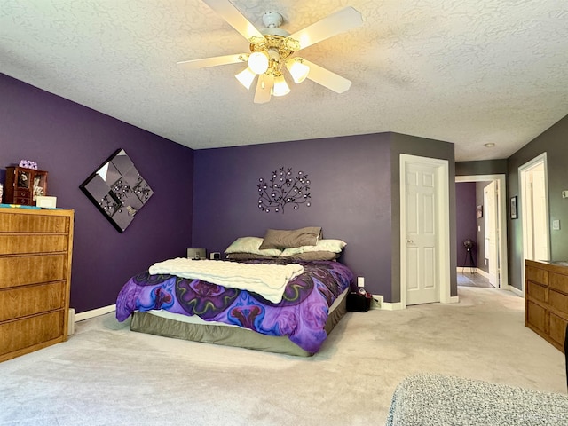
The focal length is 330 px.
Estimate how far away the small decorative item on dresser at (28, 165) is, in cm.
292.4
